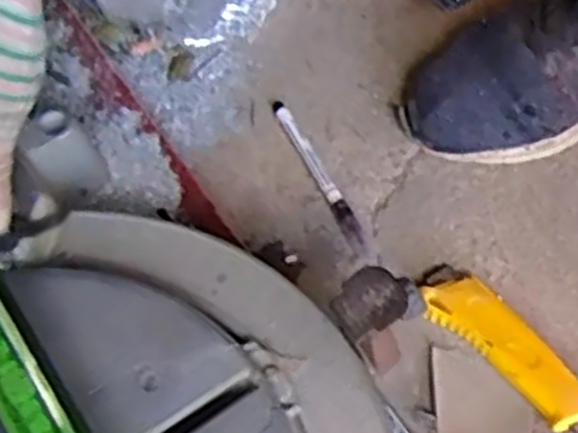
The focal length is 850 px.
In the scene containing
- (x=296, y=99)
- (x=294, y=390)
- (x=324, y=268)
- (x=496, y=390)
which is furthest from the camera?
(x=296, y=99)

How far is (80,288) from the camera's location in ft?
1.49

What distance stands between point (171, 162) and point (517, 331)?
9.90 inches

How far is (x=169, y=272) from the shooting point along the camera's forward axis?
1.543 feet

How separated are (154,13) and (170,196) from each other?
147 millimetres

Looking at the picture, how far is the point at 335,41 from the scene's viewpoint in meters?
0.66

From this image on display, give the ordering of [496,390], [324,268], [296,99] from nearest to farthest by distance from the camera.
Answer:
[496,390] → [324,268] → [296,99]

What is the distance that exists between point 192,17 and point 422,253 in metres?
0.25

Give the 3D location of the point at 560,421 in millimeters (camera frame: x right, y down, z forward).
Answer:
(157, 119, 474)

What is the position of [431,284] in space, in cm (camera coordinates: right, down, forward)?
(9.2, 4.4, 54.2)

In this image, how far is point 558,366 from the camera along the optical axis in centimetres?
48.7

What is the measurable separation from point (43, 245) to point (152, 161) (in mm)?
126

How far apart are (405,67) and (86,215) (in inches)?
10.67

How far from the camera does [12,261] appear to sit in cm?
46.6

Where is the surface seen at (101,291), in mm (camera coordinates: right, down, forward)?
(-94, 39, 451)

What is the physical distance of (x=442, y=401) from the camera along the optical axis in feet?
1.63

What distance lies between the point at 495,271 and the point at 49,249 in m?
0.27

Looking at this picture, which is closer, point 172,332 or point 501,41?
point 172,332

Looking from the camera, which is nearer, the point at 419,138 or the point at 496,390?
the point at 496,390

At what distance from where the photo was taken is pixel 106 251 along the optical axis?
0.48 metres

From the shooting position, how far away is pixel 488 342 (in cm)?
50.4

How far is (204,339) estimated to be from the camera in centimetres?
42.8

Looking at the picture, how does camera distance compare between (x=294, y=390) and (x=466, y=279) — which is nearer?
(x=294, y=390)
